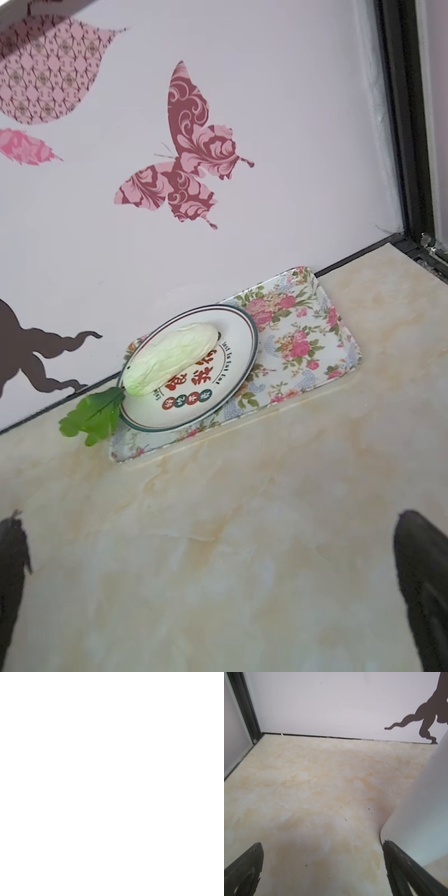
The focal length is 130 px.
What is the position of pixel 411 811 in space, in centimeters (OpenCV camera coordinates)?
(7.6, 2.6, 14.0)

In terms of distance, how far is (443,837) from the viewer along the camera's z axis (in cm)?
12.7

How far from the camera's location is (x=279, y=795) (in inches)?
9.05

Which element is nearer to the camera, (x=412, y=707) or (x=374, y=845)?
(x=374, y=845)

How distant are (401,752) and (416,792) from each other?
29.6 cm

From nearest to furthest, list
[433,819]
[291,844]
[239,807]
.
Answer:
1. [433,819]
2. [291,844]
3. [239,807]

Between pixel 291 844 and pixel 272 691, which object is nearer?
pixel 291 844

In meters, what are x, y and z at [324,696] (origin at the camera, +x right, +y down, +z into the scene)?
(-0.036, -0.249, 0.371)

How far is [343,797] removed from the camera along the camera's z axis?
0.247 m

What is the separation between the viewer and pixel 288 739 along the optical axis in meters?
0.371

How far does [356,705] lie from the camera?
0.392 meters

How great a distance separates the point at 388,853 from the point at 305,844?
0.413 ft

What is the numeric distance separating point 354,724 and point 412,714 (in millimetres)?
177

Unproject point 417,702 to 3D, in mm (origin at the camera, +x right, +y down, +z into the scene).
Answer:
(241, -230, 399)

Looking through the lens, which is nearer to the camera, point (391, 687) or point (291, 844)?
point (291, 844)

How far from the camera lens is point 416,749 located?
408 millimetres

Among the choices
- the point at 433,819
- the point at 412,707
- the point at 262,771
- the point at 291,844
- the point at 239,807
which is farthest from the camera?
the point at 412,707

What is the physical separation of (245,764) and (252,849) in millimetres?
271

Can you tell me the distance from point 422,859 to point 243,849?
228mm

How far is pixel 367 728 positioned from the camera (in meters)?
0.438

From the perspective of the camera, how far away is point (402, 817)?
153 millimetres

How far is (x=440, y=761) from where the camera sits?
0.354ft

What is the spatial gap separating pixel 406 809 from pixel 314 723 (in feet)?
1.245
